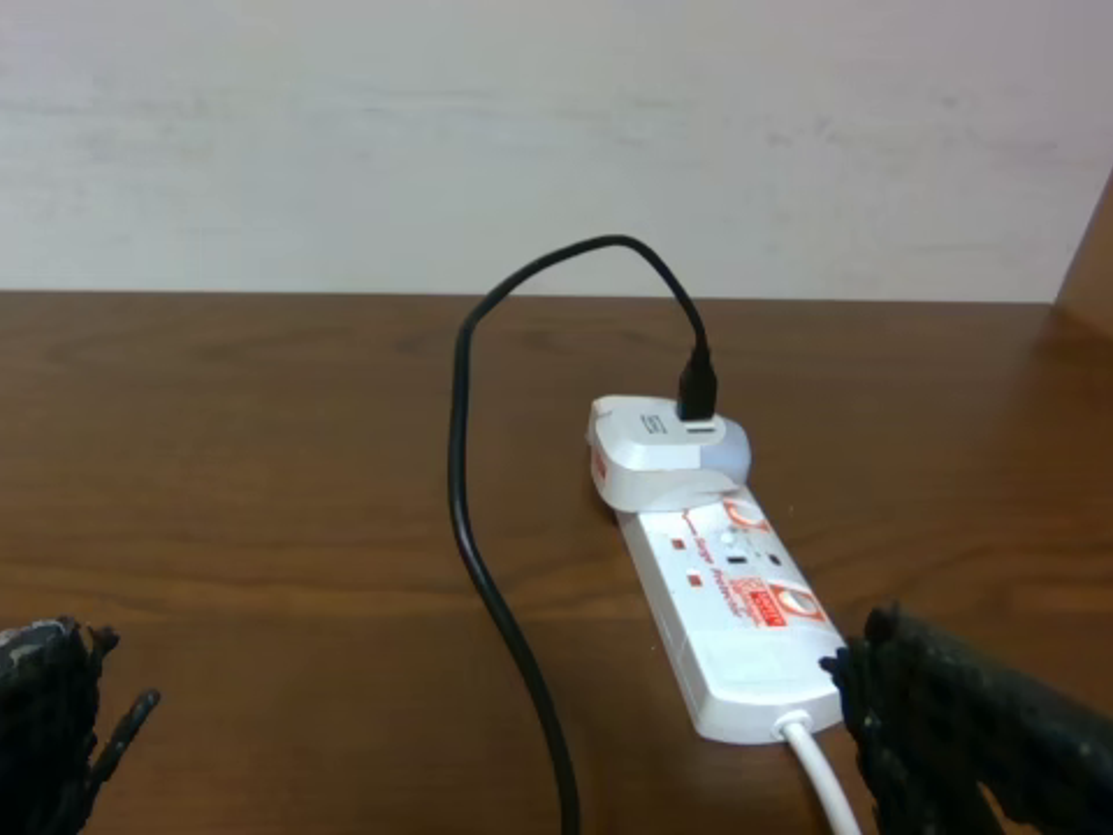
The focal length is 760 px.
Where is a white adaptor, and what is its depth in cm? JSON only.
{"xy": [750, 634], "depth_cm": 28.4}
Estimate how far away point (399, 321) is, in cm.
57.5
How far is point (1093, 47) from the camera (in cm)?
54.7
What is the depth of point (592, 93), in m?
0.548
